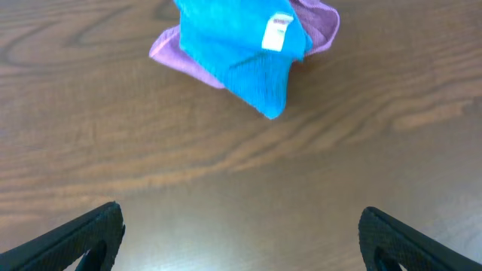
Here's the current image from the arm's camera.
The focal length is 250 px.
pointing at the blue cloth seen at (223, 23): required horizontal and vertical move -> Shift 0.7 inches left and 2.8 inches up.
How far ahead, along the approach direction, is the blue cloth seen at (223, 23) from the gripper fingers? -> 7.8 inches or so.
